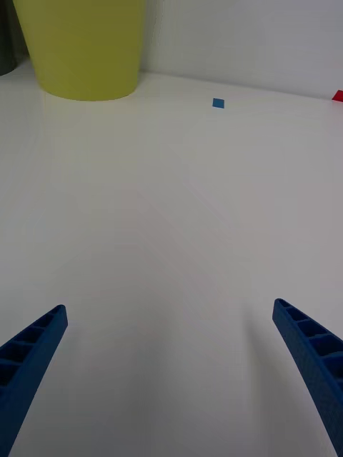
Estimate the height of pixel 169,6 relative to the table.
About 10.5 cm.
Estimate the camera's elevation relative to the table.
About 17.1 cm.
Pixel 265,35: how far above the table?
About 8.6 cm.
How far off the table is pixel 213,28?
About 8.4 cm.
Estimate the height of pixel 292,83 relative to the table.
About 1.8 cm.
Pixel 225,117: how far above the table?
About 0.0 cm.
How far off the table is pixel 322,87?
About 1.9 cm.
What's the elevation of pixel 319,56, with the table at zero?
About 6.7 cm.
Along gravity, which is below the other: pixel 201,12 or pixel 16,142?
Pixel 16,142.
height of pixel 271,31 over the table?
About 9.3 cm.
